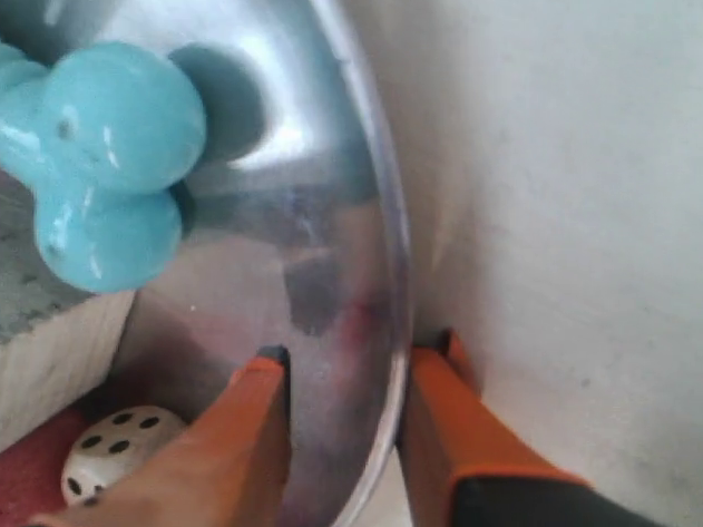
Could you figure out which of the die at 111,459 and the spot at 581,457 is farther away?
die at 111,459
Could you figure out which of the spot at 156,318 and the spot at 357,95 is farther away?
spot at 156,318
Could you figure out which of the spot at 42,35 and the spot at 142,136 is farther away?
spot at 42,35
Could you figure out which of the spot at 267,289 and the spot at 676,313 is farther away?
spot at 267,289
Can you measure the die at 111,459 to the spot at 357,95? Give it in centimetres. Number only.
10.7
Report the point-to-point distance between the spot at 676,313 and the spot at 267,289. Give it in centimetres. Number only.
8.0
